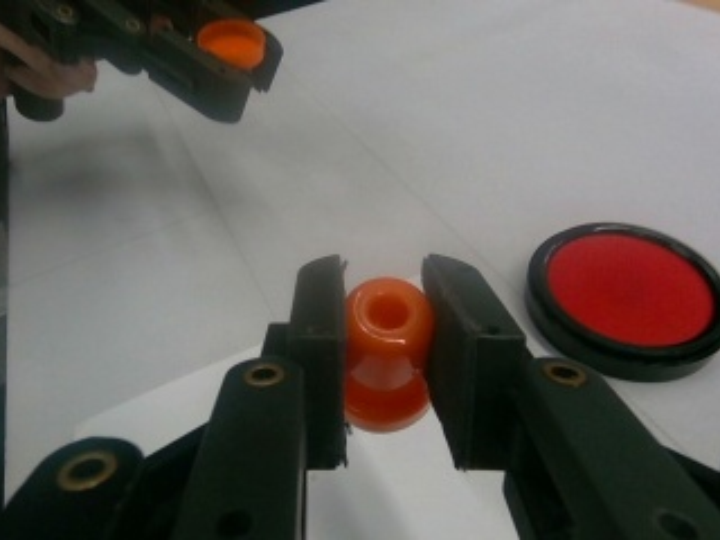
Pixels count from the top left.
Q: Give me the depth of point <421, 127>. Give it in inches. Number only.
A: 12
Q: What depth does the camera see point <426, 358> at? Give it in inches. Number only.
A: 3
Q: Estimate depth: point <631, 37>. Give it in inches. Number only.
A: 14
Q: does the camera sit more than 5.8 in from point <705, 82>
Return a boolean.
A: true
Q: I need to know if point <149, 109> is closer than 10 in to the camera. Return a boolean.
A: false
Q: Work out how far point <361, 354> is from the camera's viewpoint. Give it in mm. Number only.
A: 83
